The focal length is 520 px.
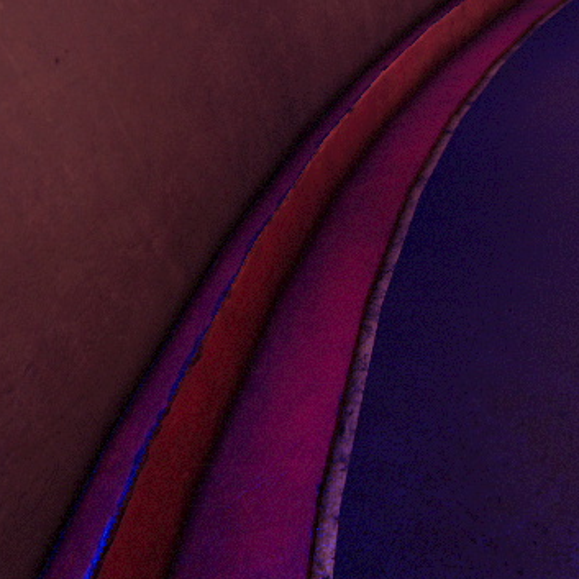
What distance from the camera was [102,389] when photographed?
6.10 metres

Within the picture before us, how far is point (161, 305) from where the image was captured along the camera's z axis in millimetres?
7219

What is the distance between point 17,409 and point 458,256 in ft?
23.6

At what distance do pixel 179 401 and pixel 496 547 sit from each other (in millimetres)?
3905

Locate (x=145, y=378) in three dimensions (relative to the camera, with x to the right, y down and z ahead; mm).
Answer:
(-1857, 1151, 6786)

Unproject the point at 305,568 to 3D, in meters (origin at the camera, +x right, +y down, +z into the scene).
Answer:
(0.18, 3.01, 5.60)

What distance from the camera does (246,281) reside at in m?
8.37

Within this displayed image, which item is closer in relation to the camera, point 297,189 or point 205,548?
point 205,548

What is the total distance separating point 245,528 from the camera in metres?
6.15

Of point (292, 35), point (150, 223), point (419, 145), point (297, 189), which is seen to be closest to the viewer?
point (150, 223)

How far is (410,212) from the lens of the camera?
10736 mm

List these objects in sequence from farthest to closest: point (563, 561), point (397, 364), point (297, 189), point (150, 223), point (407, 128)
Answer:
point (407, 128), point (297, 189), point (397, 364), point (150, 223), point (563, 561)

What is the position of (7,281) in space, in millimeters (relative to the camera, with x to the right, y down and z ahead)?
(-2659, -72, 5000)

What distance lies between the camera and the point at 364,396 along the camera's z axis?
7372mm

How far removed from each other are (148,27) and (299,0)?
502 cm

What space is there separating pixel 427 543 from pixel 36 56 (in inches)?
257

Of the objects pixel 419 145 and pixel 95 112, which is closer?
pixel 95 112

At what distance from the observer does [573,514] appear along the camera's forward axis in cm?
540

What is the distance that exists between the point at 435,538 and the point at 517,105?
1133cm

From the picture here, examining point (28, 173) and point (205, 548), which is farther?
point (205, 548)

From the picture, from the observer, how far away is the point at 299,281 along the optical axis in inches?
382

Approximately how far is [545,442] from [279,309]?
4.68 metres

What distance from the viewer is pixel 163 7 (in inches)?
293
